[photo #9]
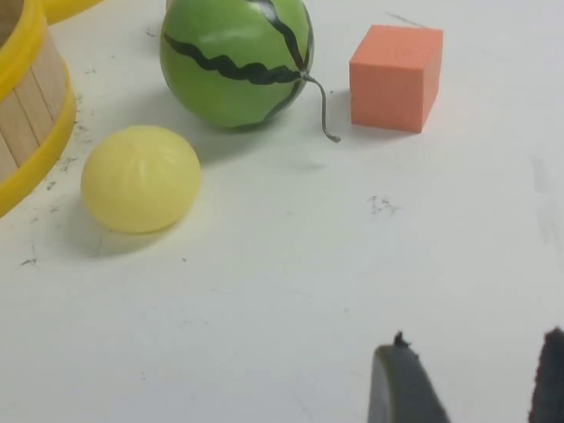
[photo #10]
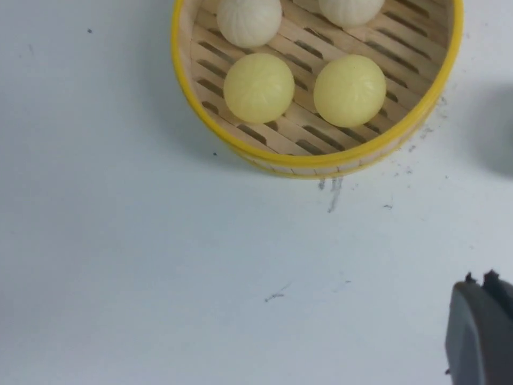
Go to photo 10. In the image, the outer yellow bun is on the right.
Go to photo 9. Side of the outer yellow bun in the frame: left.
